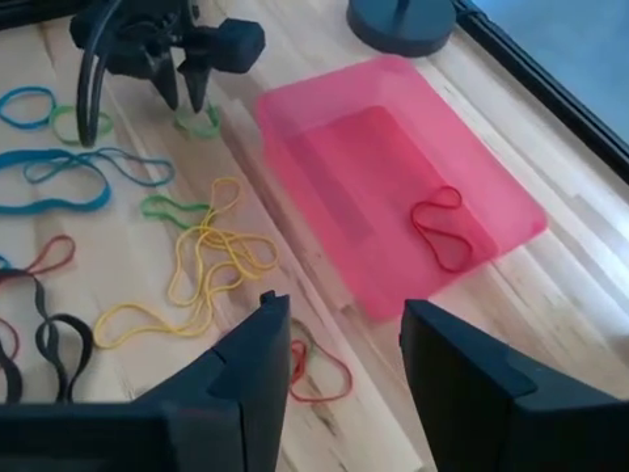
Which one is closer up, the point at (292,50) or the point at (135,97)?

the point at (135,97)

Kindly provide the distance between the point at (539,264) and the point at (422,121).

around 20.2cm

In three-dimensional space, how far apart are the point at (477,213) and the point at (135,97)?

around 40.3cm

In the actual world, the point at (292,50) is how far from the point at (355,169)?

around 20.3cm

